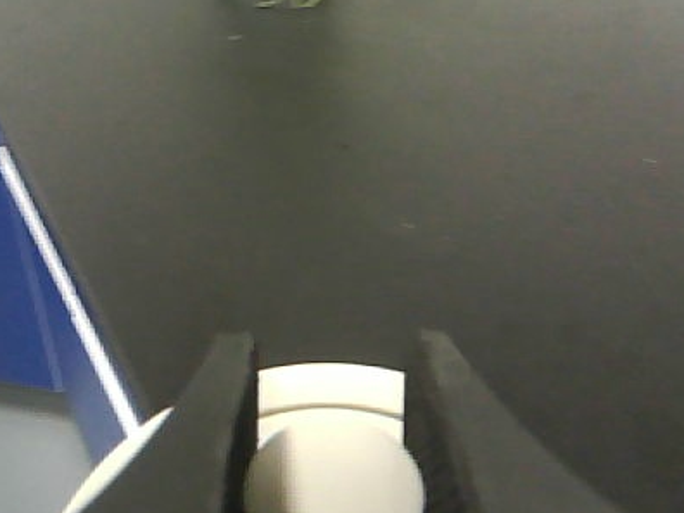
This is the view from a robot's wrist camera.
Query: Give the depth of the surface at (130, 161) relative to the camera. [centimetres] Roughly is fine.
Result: 66 centimetres.
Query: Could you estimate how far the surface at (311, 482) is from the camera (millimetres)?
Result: 100 millimetres.
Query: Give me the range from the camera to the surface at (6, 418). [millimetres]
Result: 1525 millimetres.
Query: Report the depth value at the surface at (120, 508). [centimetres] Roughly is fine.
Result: 8 centimetres.
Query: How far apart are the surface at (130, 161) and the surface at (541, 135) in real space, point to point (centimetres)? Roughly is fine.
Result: 33 centimetres.
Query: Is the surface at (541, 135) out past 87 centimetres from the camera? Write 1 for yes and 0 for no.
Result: 0
